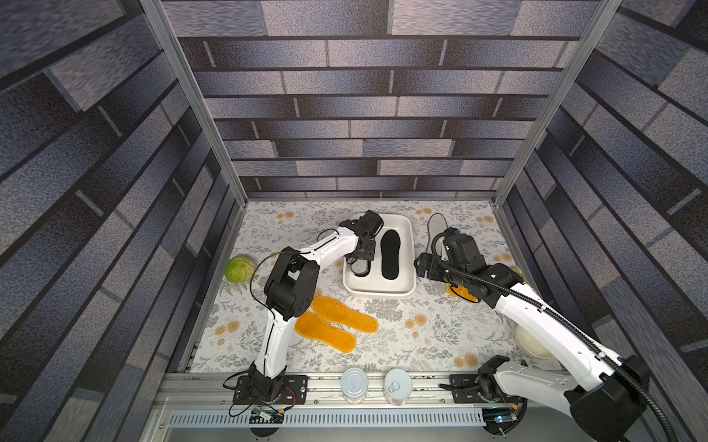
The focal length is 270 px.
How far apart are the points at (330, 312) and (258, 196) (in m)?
0.691
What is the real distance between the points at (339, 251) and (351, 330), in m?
0.349
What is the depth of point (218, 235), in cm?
109.3
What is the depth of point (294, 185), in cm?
121.5
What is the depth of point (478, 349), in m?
0.830
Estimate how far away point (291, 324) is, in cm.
57.2
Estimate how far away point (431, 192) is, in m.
1.269
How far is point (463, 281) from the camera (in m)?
0.608
